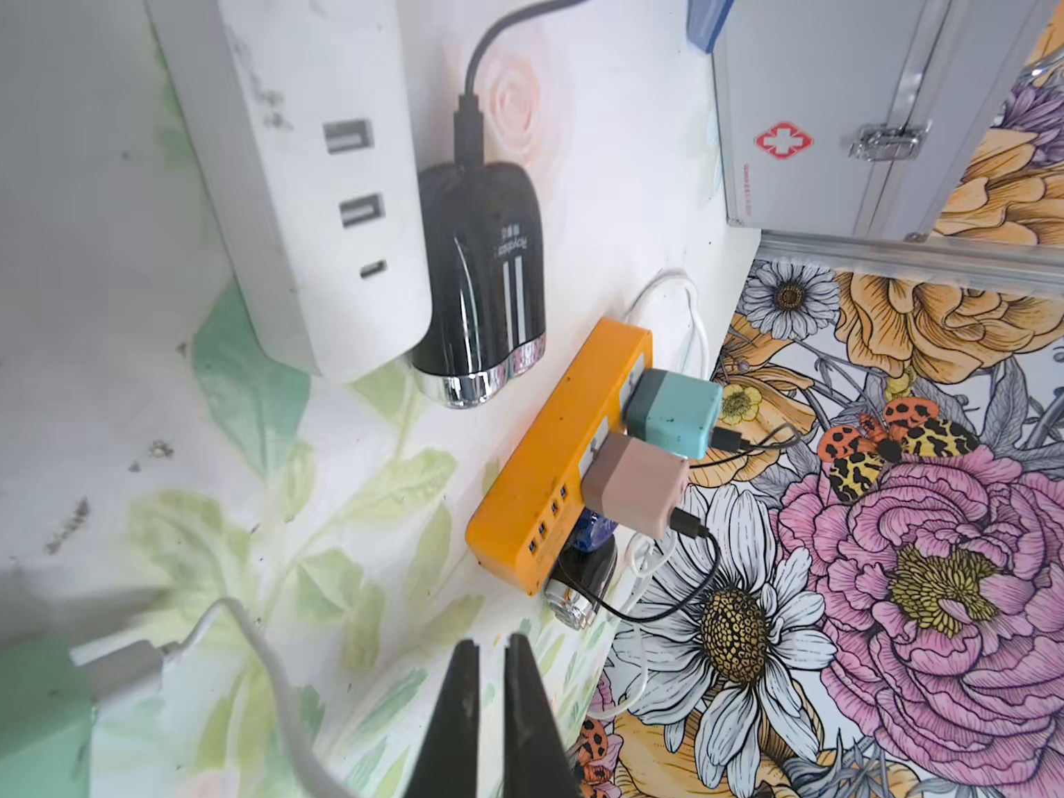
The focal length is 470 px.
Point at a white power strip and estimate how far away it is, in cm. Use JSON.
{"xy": [288, 76], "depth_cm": 8.7}
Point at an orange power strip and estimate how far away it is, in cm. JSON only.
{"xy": [524, 519], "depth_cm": 22.9}
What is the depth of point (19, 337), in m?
0.086
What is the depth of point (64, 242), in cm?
8.7
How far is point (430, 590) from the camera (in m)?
0.222
